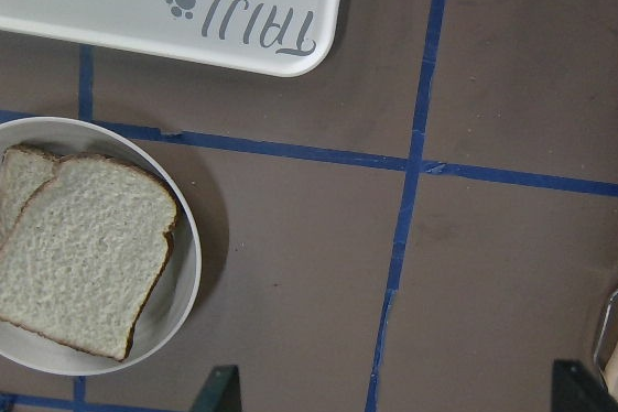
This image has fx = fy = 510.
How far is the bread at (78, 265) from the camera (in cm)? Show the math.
Physical size ≈ 13.4 cm
Edges: (48, 337), (122, 162)
Apparent size = √((122 - 48)² + (337 - 162)²) = 190 px
Distance from the camera = focal length · physical size / apparent size = 510 · 13.4 / 190 = 36.0 cm
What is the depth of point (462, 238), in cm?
40.0
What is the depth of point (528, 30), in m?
0.366
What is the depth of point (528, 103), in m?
0.377
